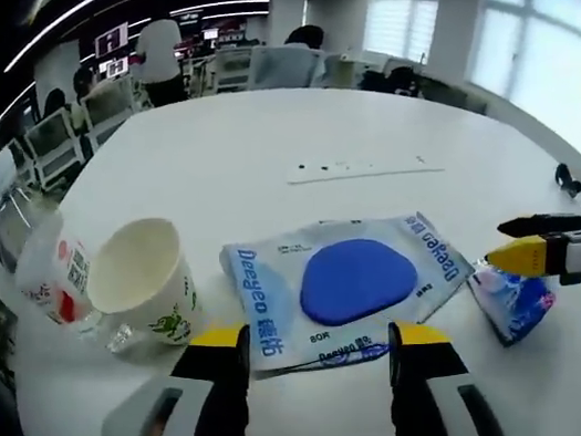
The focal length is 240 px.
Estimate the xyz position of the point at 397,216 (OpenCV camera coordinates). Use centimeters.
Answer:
(13.1, -0.3, 26.7)

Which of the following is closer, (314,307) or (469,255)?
(314,307)

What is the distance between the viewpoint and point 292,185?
307 mm

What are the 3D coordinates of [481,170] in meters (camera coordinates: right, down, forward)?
(0.421, -0.111, 0.386)

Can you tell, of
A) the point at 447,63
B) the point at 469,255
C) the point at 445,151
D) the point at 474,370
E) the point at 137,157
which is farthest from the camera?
the point at 447,63

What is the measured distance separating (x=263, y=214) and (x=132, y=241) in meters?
0.15

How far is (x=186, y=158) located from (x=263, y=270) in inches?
11.00

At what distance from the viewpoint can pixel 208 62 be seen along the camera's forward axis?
89.90 inches

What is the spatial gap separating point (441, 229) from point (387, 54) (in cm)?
394.2

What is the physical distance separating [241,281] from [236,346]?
86 mm

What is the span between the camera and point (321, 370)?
0.472 ft

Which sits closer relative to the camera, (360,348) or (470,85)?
(360,348)

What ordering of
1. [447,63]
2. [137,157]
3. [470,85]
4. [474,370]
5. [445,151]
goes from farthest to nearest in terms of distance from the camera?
1. [447,63]
2. [470,85]
3. [445,151]
4. [137,157]
5. [474,370]

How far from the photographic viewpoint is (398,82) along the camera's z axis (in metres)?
1.99

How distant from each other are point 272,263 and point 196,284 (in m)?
0.07

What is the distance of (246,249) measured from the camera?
0.20 metres

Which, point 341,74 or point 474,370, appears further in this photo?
point 341,74

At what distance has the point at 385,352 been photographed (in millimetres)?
150

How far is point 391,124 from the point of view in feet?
1.71

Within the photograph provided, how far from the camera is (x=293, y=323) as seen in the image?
0.16 metres

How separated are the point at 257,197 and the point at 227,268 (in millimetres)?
127

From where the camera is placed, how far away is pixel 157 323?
11.6 centimetres

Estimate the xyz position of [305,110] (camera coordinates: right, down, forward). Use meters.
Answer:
(0.035, -0.276, 0.556)
